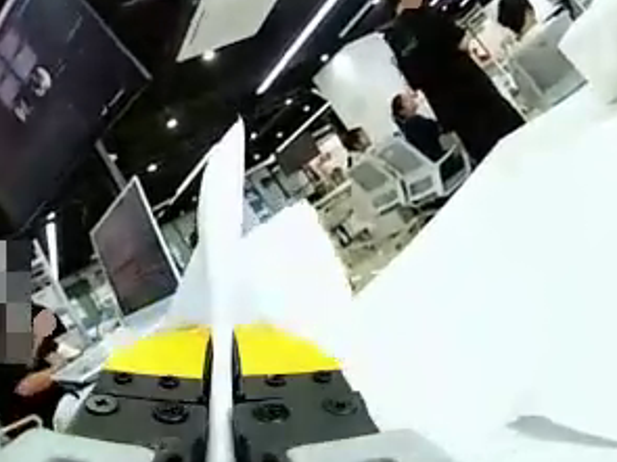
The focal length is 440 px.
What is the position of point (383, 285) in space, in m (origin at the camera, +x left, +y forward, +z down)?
(-0.126, 0.724, 0.093)

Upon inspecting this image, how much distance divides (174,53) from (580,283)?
12.162 feet

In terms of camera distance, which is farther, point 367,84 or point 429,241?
point 367,84

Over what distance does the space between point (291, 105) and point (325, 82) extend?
605 mm

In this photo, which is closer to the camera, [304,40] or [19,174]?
[19,174]

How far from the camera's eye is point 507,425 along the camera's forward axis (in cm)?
24.8

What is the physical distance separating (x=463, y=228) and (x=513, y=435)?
0.499 meters

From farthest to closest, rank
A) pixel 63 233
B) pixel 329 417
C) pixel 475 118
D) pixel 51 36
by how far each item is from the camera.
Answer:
1. pixel 63 233
2. pixel 475 118
3. pixel 51 36
4. pixel 329 417

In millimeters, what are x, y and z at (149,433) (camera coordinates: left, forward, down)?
(26, 71, 39)

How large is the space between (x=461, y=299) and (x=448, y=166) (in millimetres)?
2703

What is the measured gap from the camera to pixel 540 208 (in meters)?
0.534

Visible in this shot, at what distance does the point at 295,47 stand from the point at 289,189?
5.684ft

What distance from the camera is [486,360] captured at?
1.103ft

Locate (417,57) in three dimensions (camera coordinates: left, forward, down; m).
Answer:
(-0.611, 2.178, -0.887)

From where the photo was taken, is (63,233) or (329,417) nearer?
(329,417)

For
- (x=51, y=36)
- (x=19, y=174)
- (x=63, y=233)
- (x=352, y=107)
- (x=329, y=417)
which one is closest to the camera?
(x=329, y=417)

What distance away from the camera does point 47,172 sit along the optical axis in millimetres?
821

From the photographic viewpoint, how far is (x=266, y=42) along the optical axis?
4.575m

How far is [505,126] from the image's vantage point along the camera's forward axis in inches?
81.11

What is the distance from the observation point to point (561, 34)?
1827 mm

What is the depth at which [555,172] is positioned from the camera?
601mm

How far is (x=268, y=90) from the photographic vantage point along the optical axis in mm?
5581

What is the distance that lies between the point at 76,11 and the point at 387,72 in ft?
18.630
